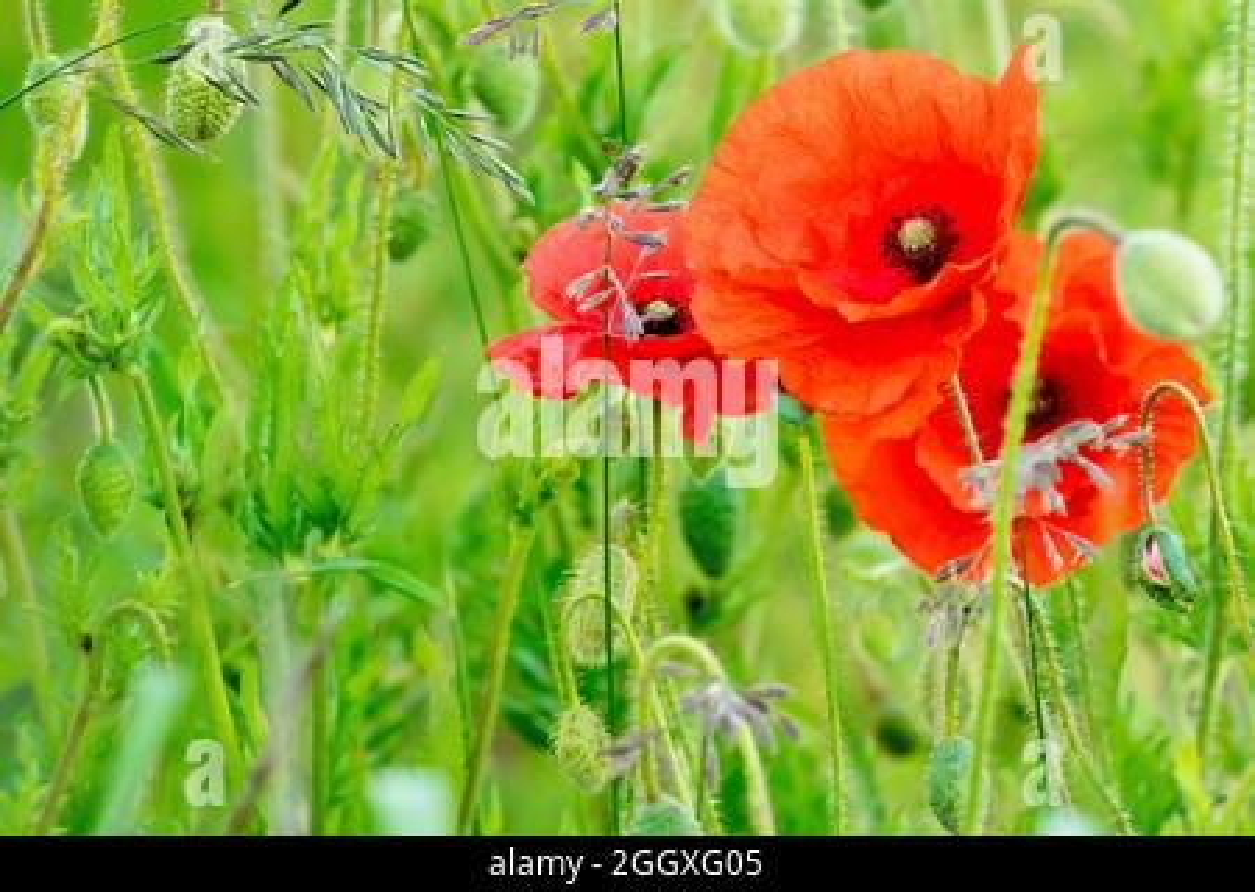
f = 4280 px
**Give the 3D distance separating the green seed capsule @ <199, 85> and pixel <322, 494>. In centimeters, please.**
Close to 8.8 cm.

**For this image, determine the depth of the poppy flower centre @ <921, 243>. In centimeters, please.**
About 83.2 cm from the camera.

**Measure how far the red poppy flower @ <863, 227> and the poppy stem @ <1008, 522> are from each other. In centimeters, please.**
About 11.6 cm.

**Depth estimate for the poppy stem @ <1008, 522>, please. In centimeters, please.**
About 73.2 cm.

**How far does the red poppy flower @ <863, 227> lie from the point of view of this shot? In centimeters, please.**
Looks like 83.2 cm.

